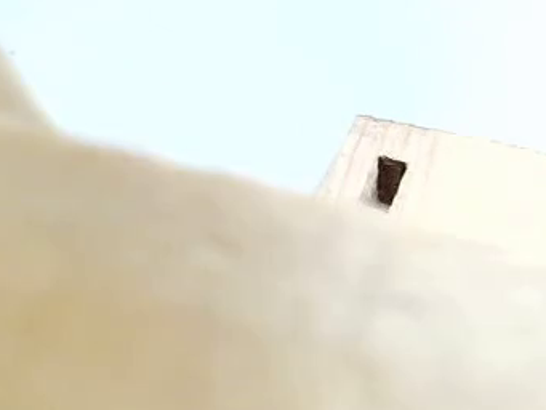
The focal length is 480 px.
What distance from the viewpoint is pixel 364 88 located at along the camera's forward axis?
301 mm

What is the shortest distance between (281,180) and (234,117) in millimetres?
62

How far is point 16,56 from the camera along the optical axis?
1.058 ft

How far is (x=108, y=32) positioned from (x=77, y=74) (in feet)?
0.21

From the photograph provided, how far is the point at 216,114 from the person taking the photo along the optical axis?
275 mm

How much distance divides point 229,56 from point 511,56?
200mm

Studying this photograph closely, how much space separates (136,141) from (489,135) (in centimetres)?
19.0

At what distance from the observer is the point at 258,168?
0.777 feet

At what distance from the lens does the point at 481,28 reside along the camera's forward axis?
14.81 inches

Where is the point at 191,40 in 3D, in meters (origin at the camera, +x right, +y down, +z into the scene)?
(-0.058, -0.118, 0.348)

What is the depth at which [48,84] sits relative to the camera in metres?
0.30

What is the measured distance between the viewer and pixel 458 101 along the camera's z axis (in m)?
0.29

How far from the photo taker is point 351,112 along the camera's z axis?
279 mm

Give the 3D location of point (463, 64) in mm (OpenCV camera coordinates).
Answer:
(132, -97, 328)

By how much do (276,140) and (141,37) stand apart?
160mm

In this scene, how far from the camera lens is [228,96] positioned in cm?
28.9

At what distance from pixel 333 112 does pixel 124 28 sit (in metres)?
0.19

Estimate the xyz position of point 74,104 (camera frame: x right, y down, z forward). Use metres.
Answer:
(-0.112, -0.057, 0.279)
